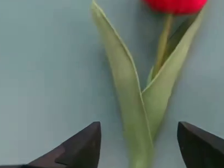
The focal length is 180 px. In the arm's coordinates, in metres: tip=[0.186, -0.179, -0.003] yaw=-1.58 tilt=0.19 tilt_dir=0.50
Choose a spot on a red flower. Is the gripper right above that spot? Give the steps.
Red flower: pixel (146, 98)
Going straight down, the gripper lands at: (144, 127)
Offset right in the picture: about 0.001 m
Offset up in the picture: about 0.018 m
Picture right, in the arm's axes = (cos(yaw), sin(yaw)) = (cos(-1.58), sin(-1.58)) = (-0.009, -1.000)
Picture up, in the arm's axes = (-sin(yaw), cos(yaw)) = (1.000, -0.009)
Move = offset right * picture right + offset up * picture up = 0.001 * (-0.009, -1.000) + 0.018 * (1.000, -0.009) = (0.018, -0.001) m
Target = tip + move = (0.186, -0.179) + (0.018, -0.001) = (0.204, -0.180) m
Distance to move = sqrt(0.018^2 + (-0.001)^2) = 0.018 m
Lined up (within 0.02 m)? 0.018 < 0.02, so yes
